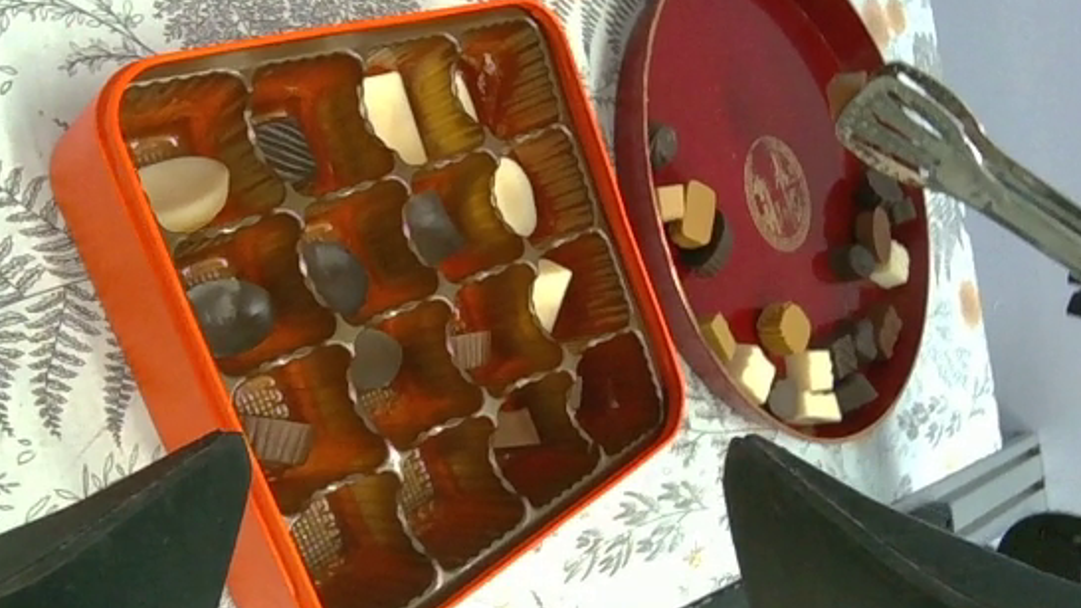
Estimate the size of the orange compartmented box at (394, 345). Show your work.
Physical span ~ 18.2 cm
Edge pixels: (281, 36), (480, 580)
Span in the image = sqrt((480 - 281)**2 + (580 - 36)**2) = 579 px
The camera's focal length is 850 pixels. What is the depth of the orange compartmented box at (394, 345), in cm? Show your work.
Depth = focal length * physical span / span in the image = 850 * 18.2 / 579 = 26.7 cm
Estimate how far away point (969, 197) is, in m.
0.426
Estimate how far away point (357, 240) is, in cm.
30.3
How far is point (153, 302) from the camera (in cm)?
23.0
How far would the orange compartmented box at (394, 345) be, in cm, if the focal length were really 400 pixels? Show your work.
Depth = focal length * physical span / span in the image = 400 * 18.2 / 579 = 12.6 cm
